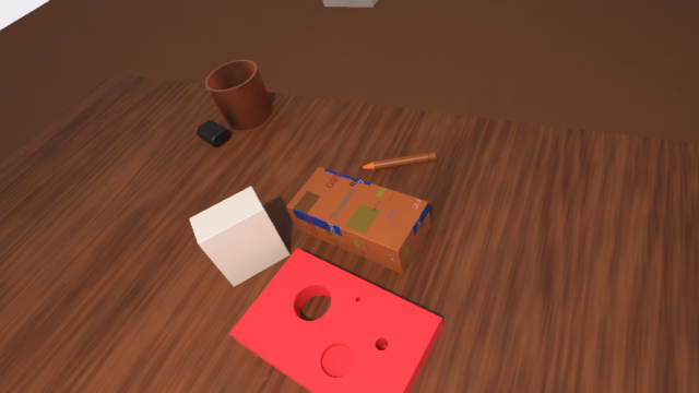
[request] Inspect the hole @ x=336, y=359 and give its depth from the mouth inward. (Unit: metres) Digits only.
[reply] 0.006
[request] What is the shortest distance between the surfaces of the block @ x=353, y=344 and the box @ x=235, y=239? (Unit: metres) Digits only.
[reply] 0.015
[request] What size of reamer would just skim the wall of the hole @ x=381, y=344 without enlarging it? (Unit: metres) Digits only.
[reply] 0.011
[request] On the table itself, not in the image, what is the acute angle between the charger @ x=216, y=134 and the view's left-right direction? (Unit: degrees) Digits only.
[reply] 43
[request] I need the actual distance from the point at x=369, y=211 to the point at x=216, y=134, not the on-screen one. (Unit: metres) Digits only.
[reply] 0.302
